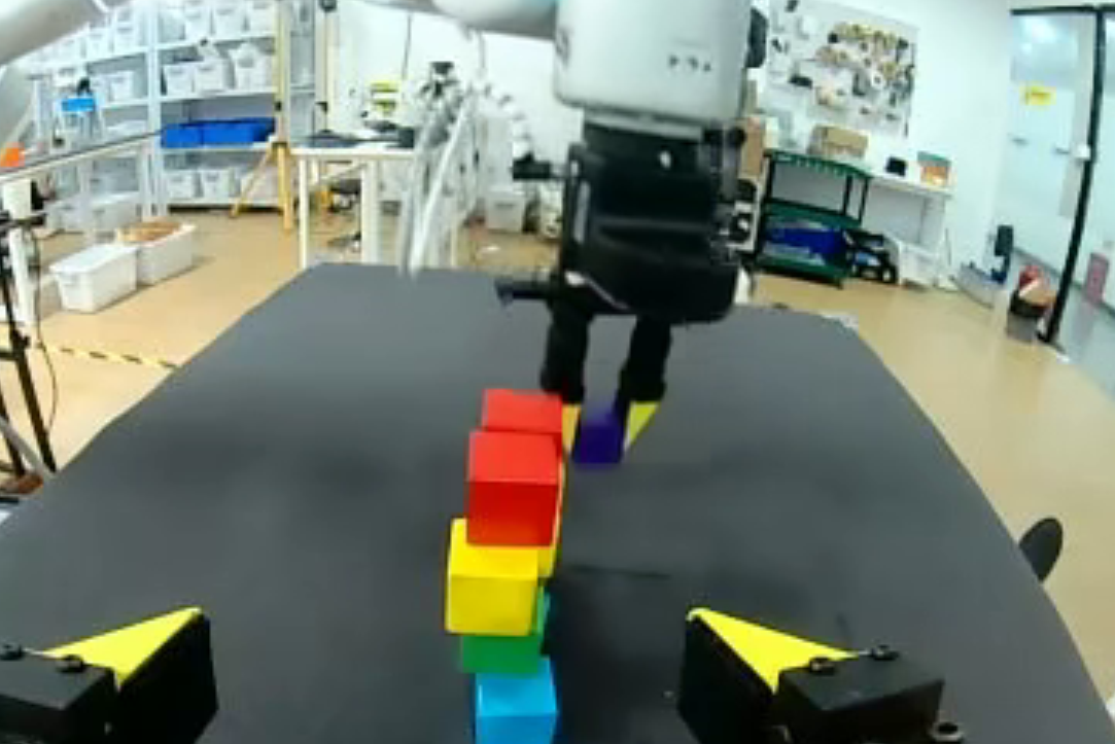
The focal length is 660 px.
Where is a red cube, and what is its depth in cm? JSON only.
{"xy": [508, 467], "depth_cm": 21.6}
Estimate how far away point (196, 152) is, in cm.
434.9
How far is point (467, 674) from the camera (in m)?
0.273
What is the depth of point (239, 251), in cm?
366.3
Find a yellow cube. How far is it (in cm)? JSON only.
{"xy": [489, 581], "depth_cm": 21.1}
